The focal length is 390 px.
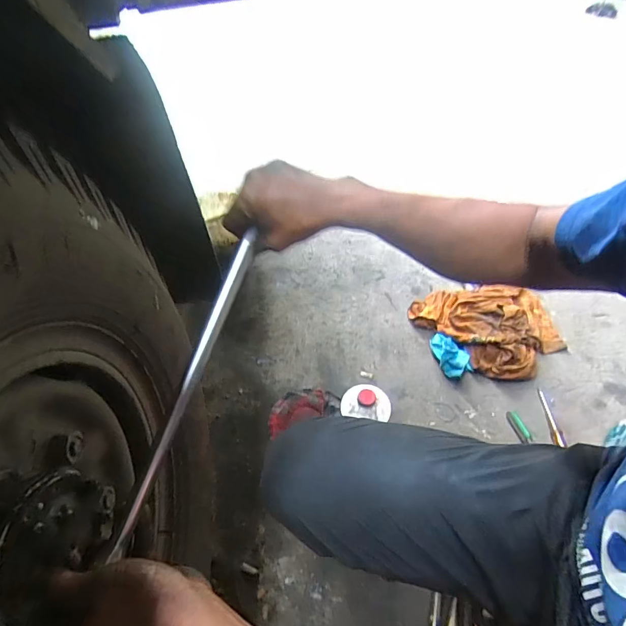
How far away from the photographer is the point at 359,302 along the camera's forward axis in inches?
41.70

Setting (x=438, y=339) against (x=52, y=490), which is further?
(x=438, y=339)

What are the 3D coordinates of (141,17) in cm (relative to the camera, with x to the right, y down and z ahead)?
(-50.4, -86.8, 116.2)

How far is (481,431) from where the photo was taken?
2.688 ft

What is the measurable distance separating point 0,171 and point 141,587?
32.1cm

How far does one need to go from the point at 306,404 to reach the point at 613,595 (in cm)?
63.3

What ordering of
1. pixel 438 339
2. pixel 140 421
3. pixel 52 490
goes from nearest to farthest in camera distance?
pixel 52 490, pixel 140 421, pixel 438 339

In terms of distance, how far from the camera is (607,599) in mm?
277

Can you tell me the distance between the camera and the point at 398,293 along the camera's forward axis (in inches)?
42.13

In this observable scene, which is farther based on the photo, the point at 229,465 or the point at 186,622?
the point at 229,465

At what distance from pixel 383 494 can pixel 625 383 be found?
76.7 centimetres

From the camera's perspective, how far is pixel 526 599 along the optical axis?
0.38m

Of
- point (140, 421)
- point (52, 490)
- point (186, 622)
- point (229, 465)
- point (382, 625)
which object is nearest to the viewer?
point (186, 622)

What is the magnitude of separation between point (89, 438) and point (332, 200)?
1.264ft

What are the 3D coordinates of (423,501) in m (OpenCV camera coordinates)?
(0.111, 0.189, 0.393)

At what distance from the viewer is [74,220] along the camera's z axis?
1.169 ft

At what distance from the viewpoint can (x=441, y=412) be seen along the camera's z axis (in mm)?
851

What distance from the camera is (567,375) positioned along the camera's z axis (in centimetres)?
88.3

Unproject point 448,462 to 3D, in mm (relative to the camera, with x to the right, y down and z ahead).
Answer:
(143, 157, 414)

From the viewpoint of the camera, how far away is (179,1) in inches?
45.33

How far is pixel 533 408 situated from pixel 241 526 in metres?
0.64

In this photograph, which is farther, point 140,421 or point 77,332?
point 140,421

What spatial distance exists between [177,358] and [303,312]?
1.689 ft
